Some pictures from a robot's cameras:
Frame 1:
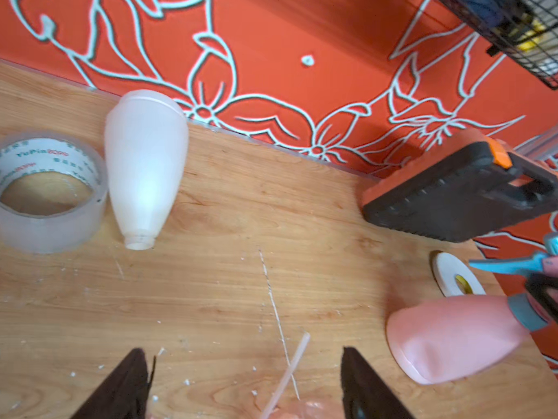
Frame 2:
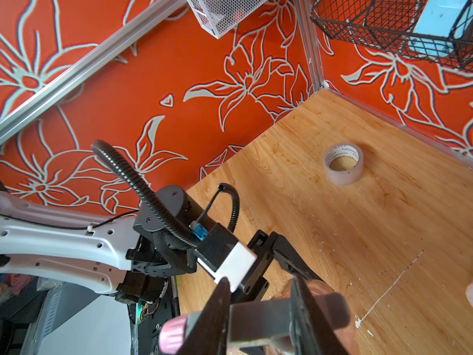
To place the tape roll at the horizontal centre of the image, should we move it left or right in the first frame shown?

right

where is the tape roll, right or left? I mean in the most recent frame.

right

